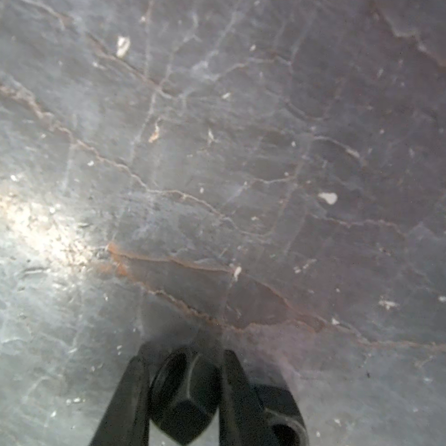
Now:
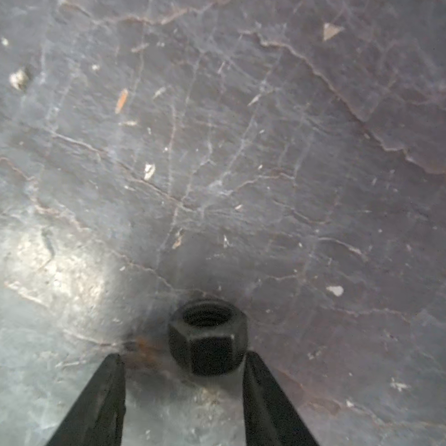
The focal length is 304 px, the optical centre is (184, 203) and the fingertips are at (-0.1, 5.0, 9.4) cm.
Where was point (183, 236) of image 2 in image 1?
[161, 128]
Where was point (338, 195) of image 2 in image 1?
[339, 87]
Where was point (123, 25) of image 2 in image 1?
out of view
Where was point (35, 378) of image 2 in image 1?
out of view
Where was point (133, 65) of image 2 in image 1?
out of view
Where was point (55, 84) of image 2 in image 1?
out of view
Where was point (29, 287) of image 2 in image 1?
out of view
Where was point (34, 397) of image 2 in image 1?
out of view
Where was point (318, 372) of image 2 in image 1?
[303, 287]
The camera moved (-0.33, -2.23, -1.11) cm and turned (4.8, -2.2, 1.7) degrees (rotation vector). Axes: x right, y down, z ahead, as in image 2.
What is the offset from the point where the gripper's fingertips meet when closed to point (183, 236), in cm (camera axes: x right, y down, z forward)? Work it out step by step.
In image 1: (161, 128)
Lens distortion: small
Without the rotation = (161, 128) rotated by (-4.8, 2.2, -1.7) degrees = (171, 155)
Disparity in y = 155 - 236 = -81 px
Pixels from centre = 155 - 203 = -48 px
Depth = (focal length * move down - pixels from centre * move ahead) / disparity = (304 * (-2.23) - (-48) * (-1.11)) / (-81) = (-677.92 - 53.28) / (-81) = -731.2 / (-81) = 9.0 cm
Right of the camera = (x - centre x) * depth / focal length = (183 - 184) * 9.0 / 304 = 0.0 cm
Down from the camera = (y - centre y) * depth / focal length = (236 - 203) * 9.0 / 304 = 1.0 cm
From the fingertips = (right, down, depth) - fingertips = (0.0, 1.0, 9.0) - (-0.1, 5.0, 9.4) = (0.1, -4.0, -0.4) cm
Between the fingers? no
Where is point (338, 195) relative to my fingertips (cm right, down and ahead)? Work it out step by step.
In image 1: (339, 87)
Lens distortion: small
Without the rotation = (339, 87) rotated by (-4.8, 2.2, -1.7) degrees = (346, 109)
Disparity in y = 109 - 195 = -86 px
Pixels from centre = 109 - 203 = -94 px
Depth = (focal length * move down - pixels from centre * move ahead) / disparity = (304 * (-2.23) - (-94) * (-1.11)) / (-86) = (-677.92 - 104.34) / (-86) = -782.26 / (-86) = 9.1 cm
Right of the camera = (x - centre x) * depth / focal length = (338 - 184) * 9.1 / 304 = 4.6 cm
Down from the camera = (y - centre y) * depth / focal length = (195 - 203) * 9.1 / 304 = -0.2 cm
From the fingertips = (right, down, depth) - fingertips = (4.6, -0.2, 9.1) - (-0.1, 5.0, 9.4) = (4.7, -5.2, -0.3) cm
Between the fingers? no
